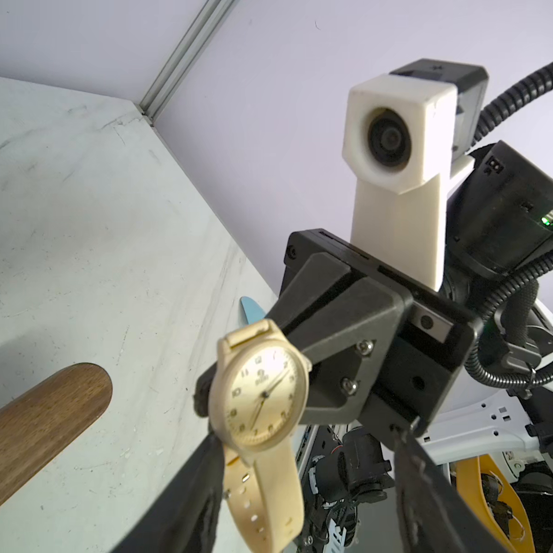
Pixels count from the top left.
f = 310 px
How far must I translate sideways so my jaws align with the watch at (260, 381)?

1.5 centimeters to the left.

